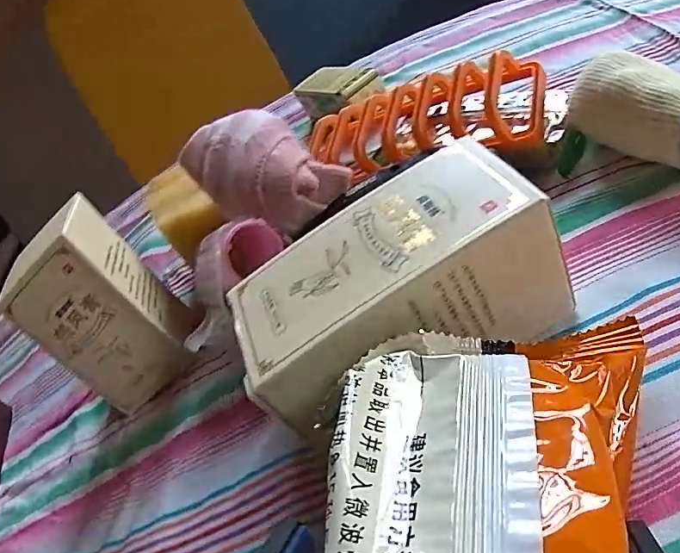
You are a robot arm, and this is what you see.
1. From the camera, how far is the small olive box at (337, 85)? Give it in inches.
12.9 in
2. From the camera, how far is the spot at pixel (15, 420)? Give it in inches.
13.8 in
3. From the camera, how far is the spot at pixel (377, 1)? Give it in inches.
33.1 in
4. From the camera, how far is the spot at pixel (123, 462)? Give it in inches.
9.2 in
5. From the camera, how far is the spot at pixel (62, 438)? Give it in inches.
11.3 in
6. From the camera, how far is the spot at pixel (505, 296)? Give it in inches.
5.7 in
